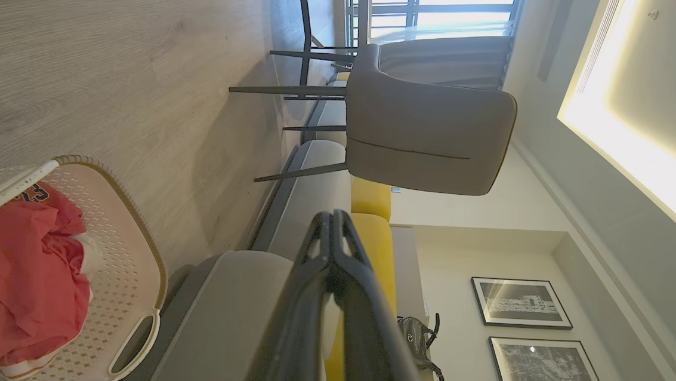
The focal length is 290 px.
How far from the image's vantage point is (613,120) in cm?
213.4

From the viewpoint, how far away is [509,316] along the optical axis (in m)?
2.24

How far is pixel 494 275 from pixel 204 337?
2571 millimetres

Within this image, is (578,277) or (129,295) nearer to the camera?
(129,295)

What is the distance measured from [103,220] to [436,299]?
7.907ft

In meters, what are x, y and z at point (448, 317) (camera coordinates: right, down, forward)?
(0.854, 0.981, 2.259)

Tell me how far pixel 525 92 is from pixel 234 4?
11.772 feet

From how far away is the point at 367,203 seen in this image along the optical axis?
2.37m

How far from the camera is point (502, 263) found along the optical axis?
263.2 cm

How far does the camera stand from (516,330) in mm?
2154

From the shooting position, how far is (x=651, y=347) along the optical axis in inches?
66.84

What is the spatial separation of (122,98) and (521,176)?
3473 millimetres

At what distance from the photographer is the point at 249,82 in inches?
44.69

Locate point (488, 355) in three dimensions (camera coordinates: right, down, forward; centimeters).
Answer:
(104.3, 114.7, 201.8)

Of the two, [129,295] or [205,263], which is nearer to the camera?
[129,295]

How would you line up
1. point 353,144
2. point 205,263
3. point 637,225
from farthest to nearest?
point 637,225 > point 353,144 > point 205,263

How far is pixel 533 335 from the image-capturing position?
2114 millimetres

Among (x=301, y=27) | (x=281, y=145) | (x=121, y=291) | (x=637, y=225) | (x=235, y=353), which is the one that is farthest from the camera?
(x=637, y=225)

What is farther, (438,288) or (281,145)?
(438,288)

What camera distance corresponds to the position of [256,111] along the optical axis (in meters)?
1.22

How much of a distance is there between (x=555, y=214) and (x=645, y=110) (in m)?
1.10

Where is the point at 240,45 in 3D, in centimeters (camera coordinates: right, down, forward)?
(-35.9, -53.5, 104.7)

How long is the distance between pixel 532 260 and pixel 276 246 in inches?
100.16
